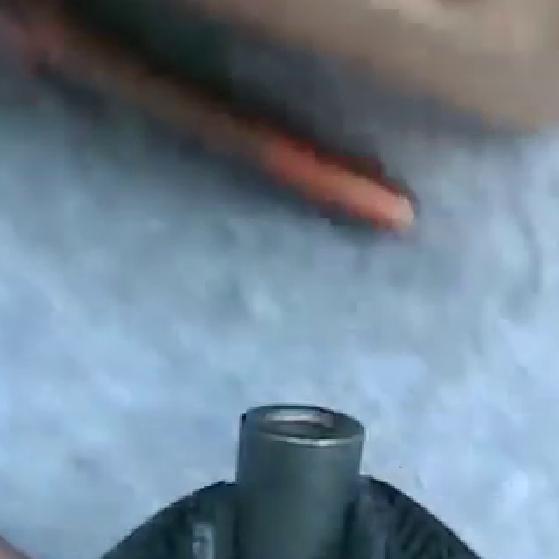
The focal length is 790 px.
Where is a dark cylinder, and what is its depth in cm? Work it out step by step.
Location: (298, 451)
Endpoints: (236, 530), (343, 540)
Apparent span = √((343 − 236)² + (540 − 530)²) = 107 px
Physical span ≈ 1.6 cm
Depth = focal length × physical span ÷ apparent span = 790 × 1.6 ÷ 107 = 11.8 cm
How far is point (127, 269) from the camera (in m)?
0.143
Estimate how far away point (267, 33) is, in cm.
13.4
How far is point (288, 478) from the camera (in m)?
0.110
